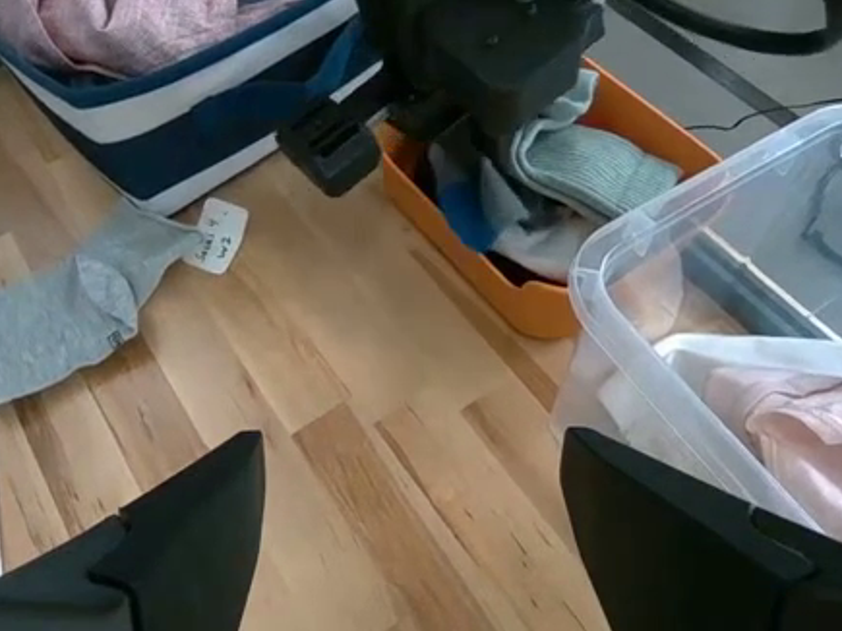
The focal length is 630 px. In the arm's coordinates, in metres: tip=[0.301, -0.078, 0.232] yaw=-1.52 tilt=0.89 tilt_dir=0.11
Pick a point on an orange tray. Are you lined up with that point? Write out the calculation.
Orange tray: at (643, 130)
Where the gripper would land if lowered vertically: (424, 625)
Offset right in the image ≈ 0.148 m
Offset up in the image ≈ 0.272 m
Image right, in the arm's axes = (cos(yaw), sin(yaw)) = (cos(-1.52), sin(-1.52)) = (0.051, -0.999)
Image up, in the arm's axes = (-sin(yaw), cos(yaw)) = (0.999, 0.051)
Move = offset right × image right + offset up × image up = 0.148 × (0.051, -0.999) + 0.272 × (0.999, 0.051) = (0.279, -0.134) m
New position = tip + move = (0.301, -0.078) + (0.279, -0.134) = (0.580, -0.212) m
Distance to move = √(0.279² + (-0.134)²) = 0.310 m
Lined up (within 0.02 m)? 0.310 ≥ 0.02, so no
